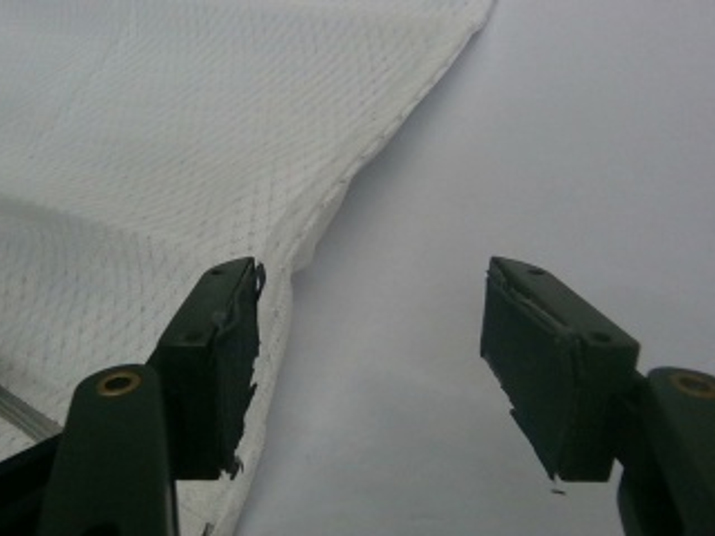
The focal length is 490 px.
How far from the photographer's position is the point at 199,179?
0.207 metres

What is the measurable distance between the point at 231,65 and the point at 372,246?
0.437ft

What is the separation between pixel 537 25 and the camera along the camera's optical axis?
231 mm

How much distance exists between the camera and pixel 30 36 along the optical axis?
0.283 metres

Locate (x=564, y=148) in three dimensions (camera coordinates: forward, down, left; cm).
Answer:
(19.4, -4.7, -8.0)

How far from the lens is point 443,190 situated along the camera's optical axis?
190mm

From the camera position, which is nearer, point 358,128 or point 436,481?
point 436,481

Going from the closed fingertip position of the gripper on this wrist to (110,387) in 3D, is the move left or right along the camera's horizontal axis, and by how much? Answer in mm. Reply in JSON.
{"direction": "left", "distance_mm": 38}

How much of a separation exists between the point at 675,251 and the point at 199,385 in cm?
16.4

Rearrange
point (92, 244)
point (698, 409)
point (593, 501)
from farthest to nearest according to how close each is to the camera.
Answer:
point (92, 244), point (593, 501), point (698, 409)

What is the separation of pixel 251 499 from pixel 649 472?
4.38 inches

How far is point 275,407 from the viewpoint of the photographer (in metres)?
0.155

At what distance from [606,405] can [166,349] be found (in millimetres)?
65

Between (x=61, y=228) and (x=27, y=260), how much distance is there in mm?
19

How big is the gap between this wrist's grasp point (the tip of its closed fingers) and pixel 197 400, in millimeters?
51

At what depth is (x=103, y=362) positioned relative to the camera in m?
0.169

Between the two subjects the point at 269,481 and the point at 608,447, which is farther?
the point at 269,481

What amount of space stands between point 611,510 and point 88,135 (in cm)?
25.8

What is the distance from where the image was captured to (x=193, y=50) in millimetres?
254

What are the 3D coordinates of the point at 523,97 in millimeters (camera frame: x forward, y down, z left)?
(209, -72, -70)

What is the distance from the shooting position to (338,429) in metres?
0.150

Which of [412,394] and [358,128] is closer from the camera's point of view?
[412,394]

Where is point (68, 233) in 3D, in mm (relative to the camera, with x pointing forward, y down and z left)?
(196, -15, 121)

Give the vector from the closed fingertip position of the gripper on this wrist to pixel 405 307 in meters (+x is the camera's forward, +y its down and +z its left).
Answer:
(0.056, 0.007, -0.014)

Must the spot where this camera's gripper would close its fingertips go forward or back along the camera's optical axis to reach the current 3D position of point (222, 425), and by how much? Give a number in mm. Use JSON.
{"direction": "back", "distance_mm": 39}

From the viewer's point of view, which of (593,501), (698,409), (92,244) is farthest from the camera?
(92,244)

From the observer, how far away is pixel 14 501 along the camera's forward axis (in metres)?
0.060
